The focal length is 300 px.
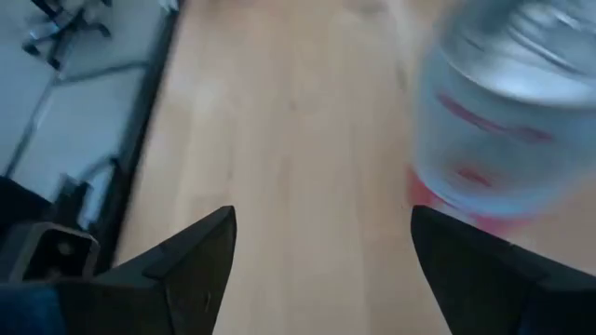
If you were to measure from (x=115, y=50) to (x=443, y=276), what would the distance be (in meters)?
1.92

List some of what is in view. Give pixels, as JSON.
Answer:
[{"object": "can", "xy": [504, 121]}]

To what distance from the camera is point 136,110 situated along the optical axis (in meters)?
0.30

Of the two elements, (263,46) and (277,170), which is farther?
(263,46)

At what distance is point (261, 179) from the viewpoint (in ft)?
0.73

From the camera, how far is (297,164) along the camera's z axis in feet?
0.73

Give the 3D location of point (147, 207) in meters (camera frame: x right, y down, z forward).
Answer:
(-0.119, 0.031, 0.241)

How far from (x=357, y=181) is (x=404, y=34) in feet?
0.46

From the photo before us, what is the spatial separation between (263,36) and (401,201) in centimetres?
21.2

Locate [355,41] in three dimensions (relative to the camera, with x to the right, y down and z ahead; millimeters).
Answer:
(50, -110, 263)

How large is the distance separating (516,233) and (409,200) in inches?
2.27

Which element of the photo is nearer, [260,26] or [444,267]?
[444,267]

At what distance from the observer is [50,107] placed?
151.3 cm

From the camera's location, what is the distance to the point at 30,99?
1.61 metres

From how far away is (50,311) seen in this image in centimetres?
3.6

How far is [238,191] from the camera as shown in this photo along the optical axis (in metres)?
0.22

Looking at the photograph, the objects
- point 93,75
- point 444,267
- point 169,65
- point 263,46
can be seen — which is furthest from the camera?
point 93,75

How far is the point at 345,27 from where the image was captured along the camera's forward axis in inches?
10.82
